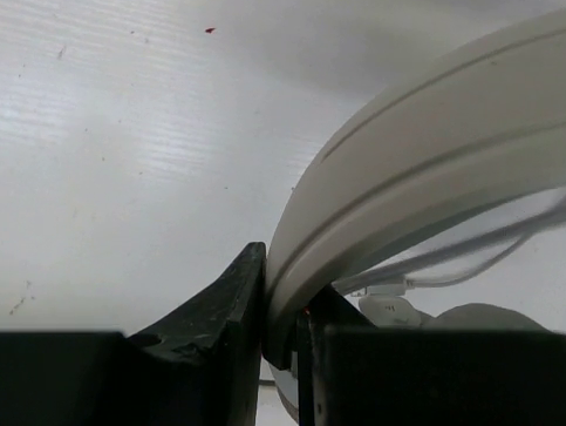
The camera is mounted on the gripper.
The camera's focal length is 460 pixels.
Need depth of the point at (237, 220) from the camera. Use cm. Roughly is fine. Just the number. 35
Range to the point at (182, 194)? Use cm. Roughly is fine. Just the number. 33
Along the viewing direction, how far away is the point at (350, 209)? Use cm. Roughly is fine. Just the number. 9
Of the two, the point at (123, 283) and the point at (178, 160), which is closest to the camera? point at (178, 160)
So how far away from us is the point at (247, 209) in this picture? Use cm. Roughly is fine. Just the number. 34
